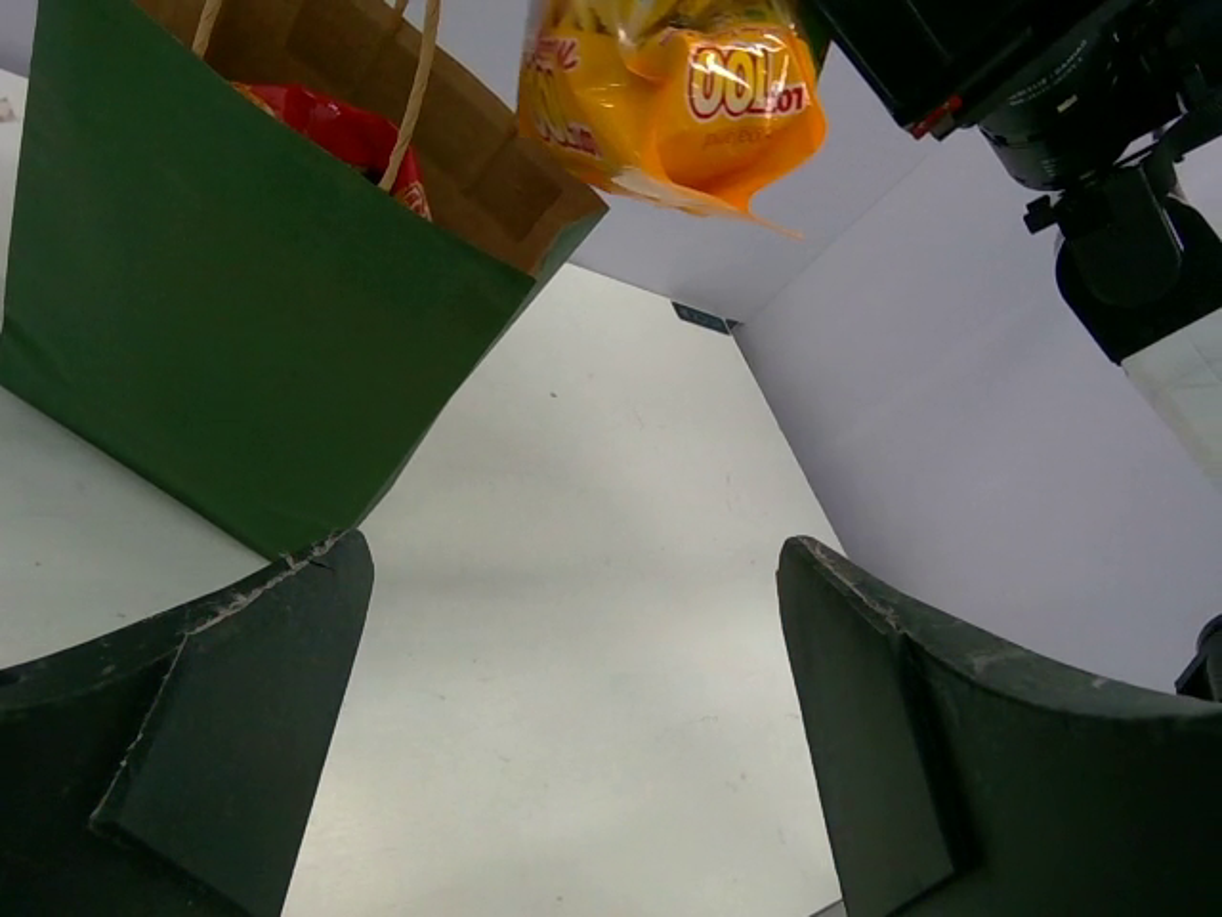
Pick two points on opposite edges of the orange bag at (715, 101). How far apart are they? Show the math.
Actual size ≈ 9.9 cm
Opposite edges: (521, 58), (826, 126)
Apparent size = sqrt((826 - 521)^2 + (126 - 58)^2) = 312 px
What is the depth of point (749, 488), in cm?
86.1
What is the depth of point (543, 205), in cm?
40.1
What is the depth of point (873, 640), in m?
0.097
